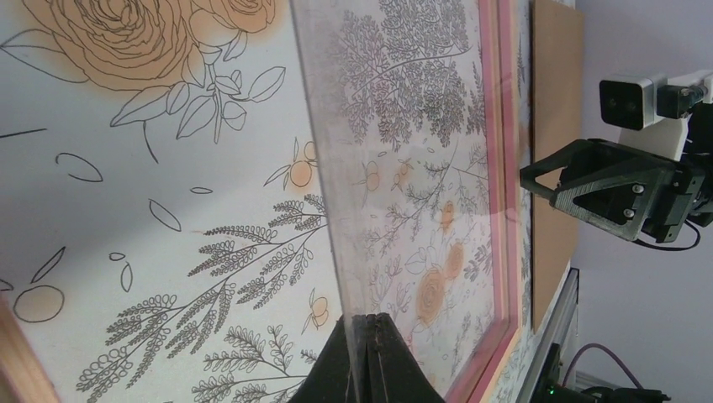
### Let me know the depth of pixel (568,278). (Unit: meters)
0.706 meters

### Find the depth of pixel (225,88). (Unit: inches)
4.7 inches

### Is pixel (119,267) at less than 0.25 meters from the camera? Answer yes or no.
Yes

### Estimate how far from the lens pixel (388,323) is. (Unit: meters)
0.082 meters

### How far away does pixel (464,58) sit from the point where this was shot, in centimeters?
25.7 centimeters

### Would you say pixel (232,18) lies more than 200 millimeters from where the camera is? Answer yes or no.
No

